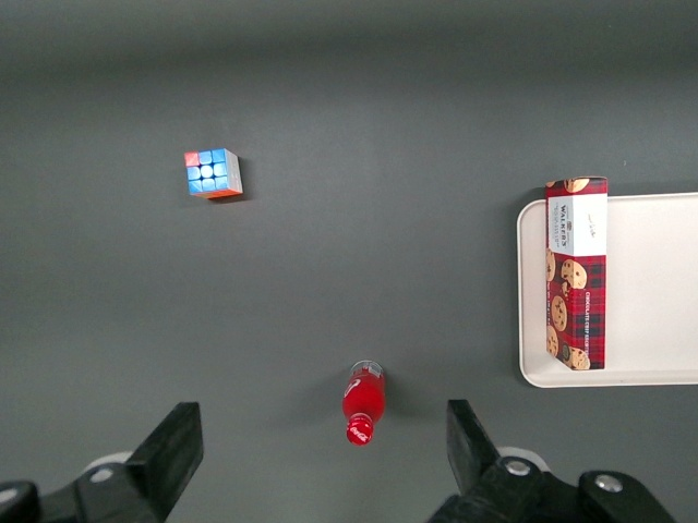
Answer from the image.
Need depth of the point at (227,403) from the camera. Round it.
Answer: Looks like 63 cm.
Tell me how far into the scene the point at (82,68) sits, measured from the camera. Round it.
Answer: Looks like 61 cm.
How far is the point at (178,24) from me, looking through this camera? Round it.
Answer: Its depth is about 60 cm.
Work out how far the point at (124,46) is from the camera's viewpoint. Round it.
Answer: Maybe 61 cm.
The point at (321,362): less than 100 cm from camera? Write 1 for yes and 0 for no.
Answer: 1
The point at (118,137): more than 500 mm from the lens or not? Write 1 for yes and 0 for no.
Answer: 1
